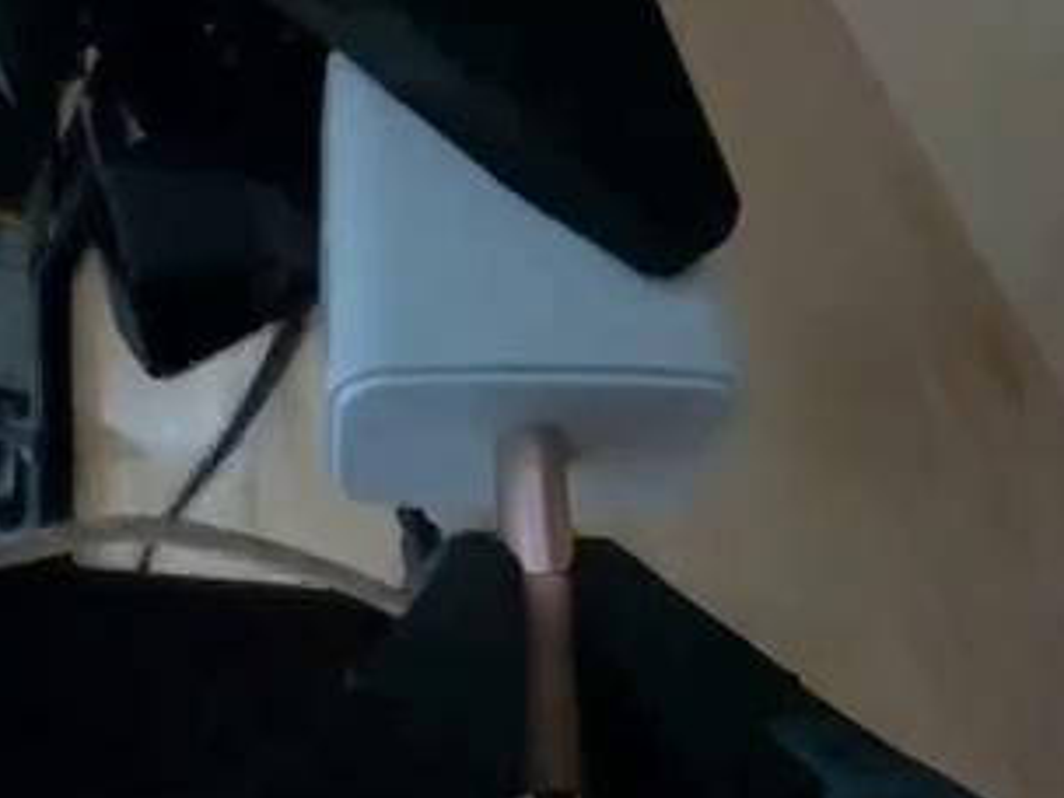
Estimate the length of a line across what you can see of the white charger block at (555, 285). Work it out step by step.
Real size ~ 3.8 cm
Edges: (323, 285), (712, 285)
Apparent size = 712 - 323 = 389 px
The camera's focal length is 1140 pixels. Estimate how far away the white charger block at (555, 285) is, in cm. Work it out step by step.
Distance from the camera = focal length * real size / apparent size = 1140 * 3.8 / 389 = 11.1 cm
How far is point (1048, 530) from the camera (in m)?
0.172
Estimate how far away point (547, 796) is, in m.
0.085
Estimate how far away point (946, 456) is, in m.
0.188
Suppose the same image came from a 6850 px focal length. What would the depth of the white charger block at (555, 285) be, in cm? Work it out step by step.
Distance from the camera = focal length * real size / apparent size = 6850 * 3.8 / 389 = 66.9 cm
